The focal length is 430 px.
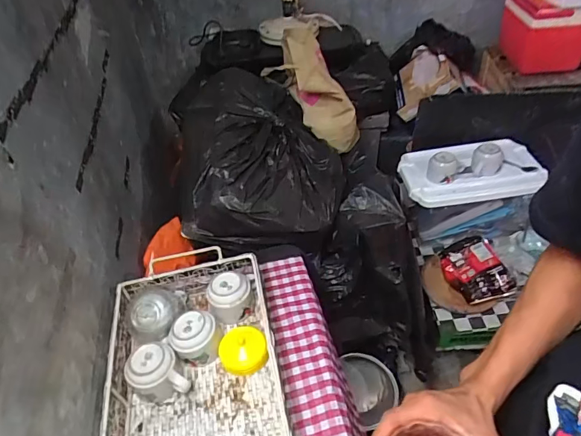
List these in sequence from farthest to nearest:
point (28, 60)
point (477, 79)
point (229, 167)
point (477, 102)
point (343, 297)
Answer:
point (477, 79), point (477, 102), point (343, 297), point (229, 167), point (28, 60)

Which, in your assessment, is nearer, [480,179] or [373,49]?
[480,179]

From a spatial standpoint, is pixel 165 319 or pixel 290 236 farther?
pixel 290 236

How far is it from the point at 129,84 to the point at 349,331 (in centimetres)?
90.3

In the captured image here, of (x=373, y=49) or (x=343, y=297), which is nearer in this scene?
(x=343, y=297)

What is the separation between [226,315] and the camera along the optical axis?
776 millimetres

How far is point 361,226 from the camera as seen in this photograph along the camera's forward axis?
0.932 metres

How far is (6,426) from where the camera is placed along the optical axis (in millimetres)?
439

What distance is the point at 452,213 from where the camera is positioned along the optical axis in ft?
4.085

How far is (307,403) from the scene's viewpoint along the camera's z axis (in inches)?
25.99

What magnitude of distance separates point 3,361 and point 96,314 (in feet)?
0.874

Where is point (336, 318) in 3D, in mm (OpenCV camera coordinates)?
(119, 260, 1111)

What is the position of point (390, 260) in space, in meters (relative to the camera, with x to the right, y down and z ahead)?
(0.226, 0.096, 0.977)

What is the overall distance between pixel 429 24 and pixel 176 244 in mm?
1151

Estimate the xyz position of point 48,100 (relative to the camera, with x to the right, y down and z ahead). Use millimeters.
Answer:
(-391, -189, 696)

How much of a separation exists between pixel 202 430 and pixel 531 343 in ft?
1.545

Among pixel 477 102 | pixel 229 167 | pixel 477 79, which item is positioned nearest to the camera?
pixel 229 167

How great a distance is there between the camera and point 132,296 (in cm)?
79.0

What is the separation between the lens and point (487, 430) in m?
0.413

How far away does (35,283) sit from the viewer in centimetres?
55.3

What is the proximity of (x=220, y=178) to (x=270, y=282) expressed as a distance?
0.226m

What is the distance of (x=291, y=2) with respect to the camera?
1.452 m

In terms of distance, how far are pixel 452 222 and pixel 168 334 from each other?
34.82 inches
